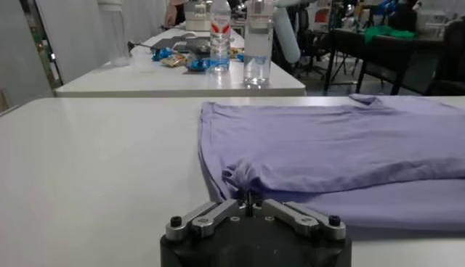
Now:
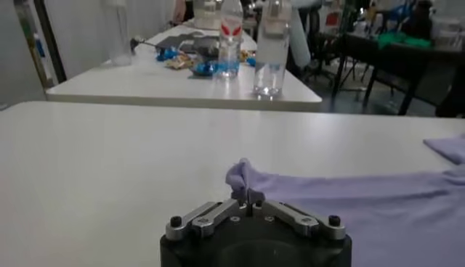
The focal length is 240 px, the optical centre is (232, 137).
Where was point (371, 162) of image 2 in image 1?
[344, 131]
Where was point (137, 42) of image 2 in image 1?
[134, 44]
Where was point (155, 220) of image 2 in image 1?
[164, 177]
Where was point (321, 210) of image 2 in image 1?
[298, 165]
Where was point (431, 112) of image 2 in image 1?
hidden
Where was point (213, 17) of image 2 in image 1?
[204, 19]
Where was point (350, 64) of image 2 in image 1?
[341, 59]
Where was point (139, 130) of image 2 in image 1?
[143, 116]
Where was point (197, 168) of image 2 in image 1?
[195, 141]
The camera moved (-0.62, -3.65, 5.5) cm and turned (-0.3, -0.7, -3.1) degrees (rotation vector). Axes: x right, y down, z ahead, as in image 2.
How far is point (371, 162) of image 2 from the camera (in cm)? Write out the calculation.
Same point in image 1: (344, 131)
Lens distortion: small
With the camera's turn undone = (344, 131) rotated by (0.3, 0.7, 3.1) degrees = (348, 136)
Parallax in y = 136 - 162 = -26 px
Pixels from centre = 136 - 137 = -1 px
Depth = (focal length × move down - pixels from centre × move ahead) / parallax = (240 × (-3.65) - (-1) × 5.5) / (-26) = (-876 - (-5.5)) / (-26) = -870.5 / (-26) = 33.5 cm
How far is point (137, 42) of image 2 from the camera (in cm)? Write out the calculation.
Same point in image 1: (134, 44)
Lens distortion: small
With the camera's turn undone = (134, 44) rotated by (0.3, 0.7, 3.1) degrees = (142, 38)
Parallax in x = 142 - 137 = 5 px, too small to triangulate
Depth ≈ 86.7 cm
